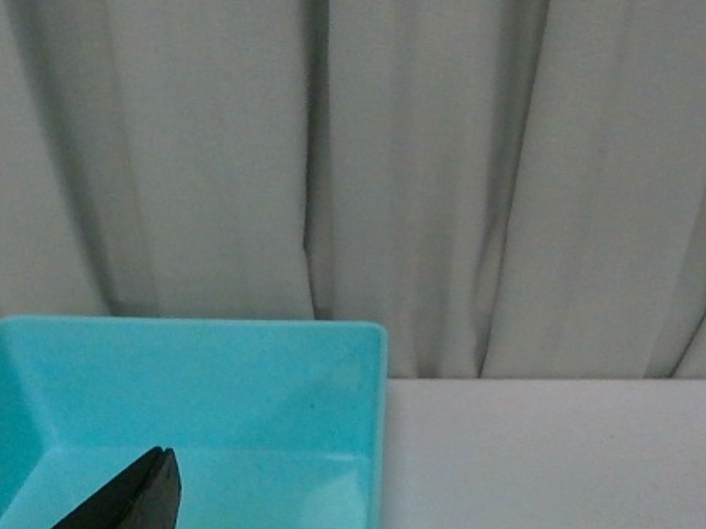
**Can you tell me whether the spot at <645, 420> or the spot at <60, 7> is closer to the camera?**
spot at <60, 7>

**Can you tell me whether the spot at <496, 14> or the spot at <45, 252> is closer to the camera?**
spot at <496, 14>

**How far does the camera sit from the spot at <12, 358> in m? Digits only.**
0.43

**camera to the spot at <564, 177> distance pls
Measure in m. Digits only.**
0.42

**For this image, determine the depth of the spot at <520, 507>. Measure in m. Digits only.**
0.41

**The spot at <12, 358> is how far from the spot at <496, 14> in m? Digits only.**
0.36

